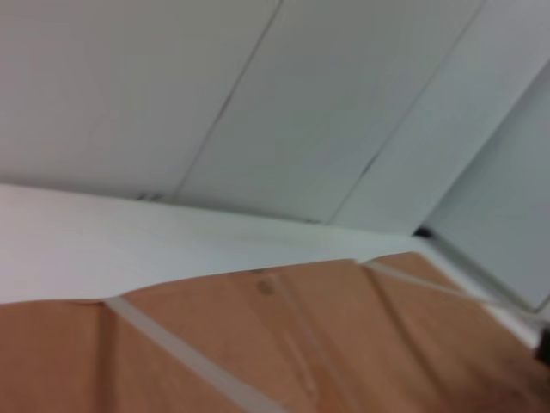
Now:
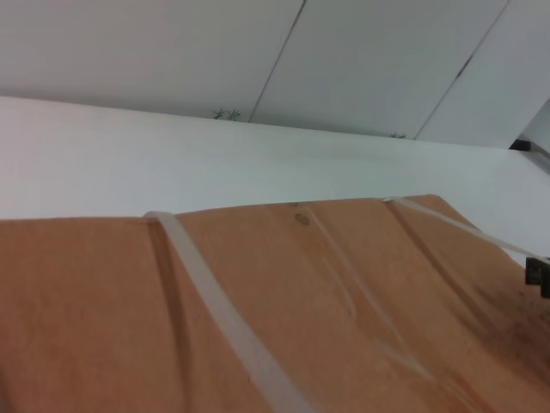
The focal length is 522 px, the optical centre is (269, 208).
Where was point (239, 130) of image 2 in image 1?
[160, 212]
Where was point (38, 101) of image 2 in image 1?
out of view
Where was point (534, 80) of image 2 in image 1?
[434, 176]
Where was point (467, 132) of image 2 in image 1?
[375, 219]
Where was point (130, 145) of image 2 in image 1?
[47, 228]
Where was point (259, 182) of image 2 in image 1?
[177, 267]
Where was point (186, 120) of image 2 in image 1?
[107, 202]
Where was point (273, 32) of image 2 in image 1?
[198, 124]
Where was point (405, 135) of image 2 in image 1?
[319, 220]
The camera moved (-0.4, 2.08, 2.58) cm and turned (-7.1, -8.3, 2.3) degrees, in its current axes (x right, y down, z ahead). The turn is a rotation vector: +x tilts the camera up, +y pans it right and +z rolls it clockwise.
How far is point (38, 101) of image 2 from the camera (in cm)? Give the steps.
Match in image 1: out of view, so can't triangulate
Estimated depth ≈ 48.1 cm
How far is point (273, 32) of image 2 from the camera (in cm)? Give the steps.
Match in image 1: (198, 124)
Lens distortion: small
Without the rotation = (198, 124) rotated by (7.1, 8.3, -2.3) degrees = (269, 58)
Parallax in y = 58 - 32 = 26 px
Pixels from centre = 58 - 208 = -150 px
Depth = (focal length * move down - pixels from centre * move ahead) / parallax = (522 * 2.08 - (-150) * 2.58) / 26 = (1085.76 - (-387)) / 26 = 1472.76 / 26 = 56.6 cm
